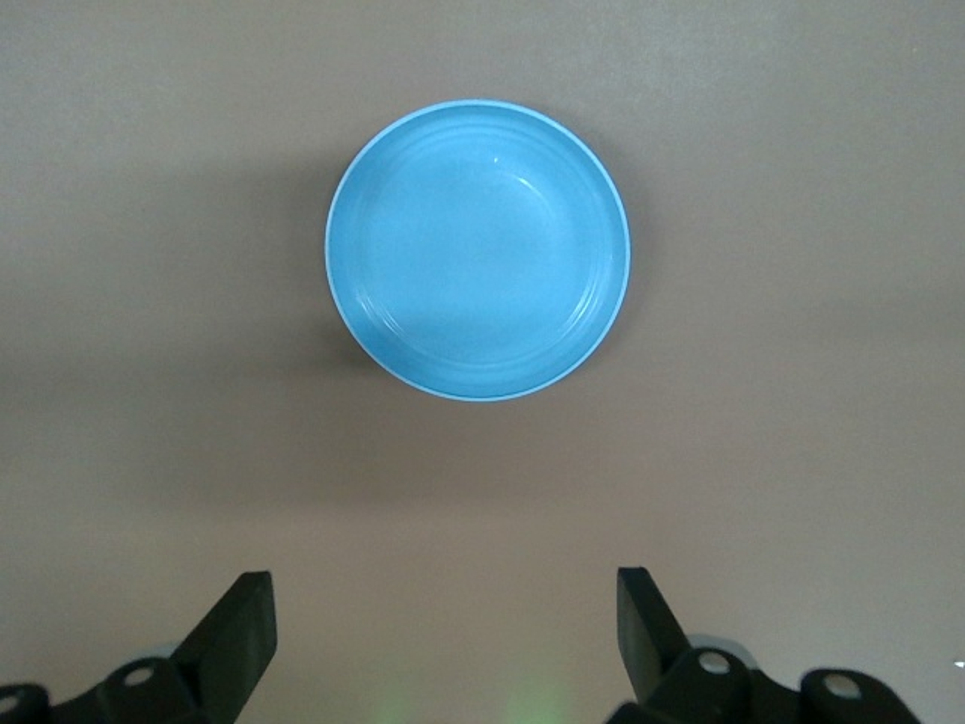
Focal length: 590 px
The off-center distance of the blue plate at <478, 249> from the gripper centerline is 0.008 m right.
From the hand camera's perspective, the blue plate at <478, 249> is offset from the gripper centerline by 0.109 m up.
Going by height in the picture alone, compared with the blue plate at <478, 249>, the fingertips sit lower.
